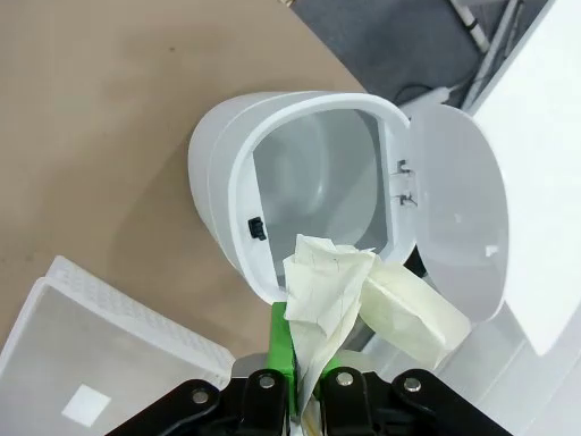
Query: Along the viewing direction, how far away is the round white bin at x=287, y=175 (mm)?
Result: 365 millimeters.
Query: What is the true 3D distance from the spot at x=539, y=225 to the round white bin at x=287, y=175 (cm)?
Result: 44.7 centimeters.
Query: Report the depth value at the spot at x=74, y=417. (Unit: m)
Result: 0.350 meters.
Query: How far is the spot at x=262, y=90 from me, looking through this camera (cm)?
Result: 34.0 centimeters.
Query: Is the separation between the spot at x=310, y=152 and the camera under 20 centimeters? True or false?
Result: False.
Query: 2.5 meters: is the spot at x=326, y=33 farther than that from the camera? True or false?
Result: False.
